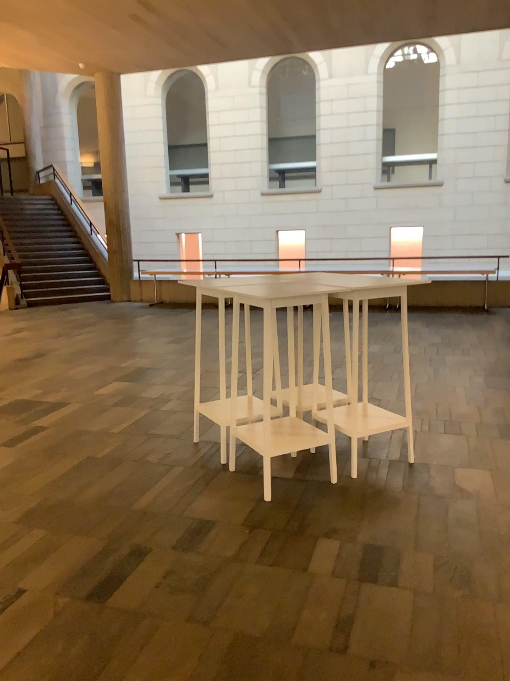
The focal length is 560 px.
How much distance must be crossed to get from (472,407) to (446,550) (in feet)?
7.05

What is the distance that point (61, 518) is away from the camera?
303 centimetres

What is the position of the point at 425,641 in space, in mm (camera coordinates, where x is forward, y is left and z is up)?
(2082, -631, -1135)

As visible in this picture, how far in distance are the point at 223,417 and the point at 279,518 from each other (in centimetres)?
83

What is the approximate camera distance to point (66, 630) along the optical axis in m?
2.16

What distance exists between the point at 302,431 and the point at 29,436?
2.13m

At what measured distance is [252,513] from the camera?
3.08 metres

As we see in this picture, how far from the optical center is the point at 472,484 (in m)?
3.30

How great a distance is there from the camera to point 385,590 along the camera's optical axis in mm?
2369

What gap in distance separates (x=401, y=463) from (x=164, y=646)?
2035mm

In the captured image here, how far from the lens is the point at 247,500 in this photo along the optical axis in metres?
3.23

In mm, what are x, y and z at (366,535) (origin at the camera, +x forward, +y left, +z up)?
(2814, -562, -1004)

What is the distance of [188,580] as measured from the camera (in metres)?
2.47

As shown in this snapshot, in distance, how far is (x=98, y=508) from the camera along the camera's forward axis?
3.13 meters

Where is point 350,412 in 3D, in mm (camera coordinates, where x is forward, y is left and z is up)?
(3646, -625, -512)

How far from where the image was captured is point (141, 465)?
3688mm

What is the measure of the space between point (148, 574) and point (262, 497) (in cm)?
86
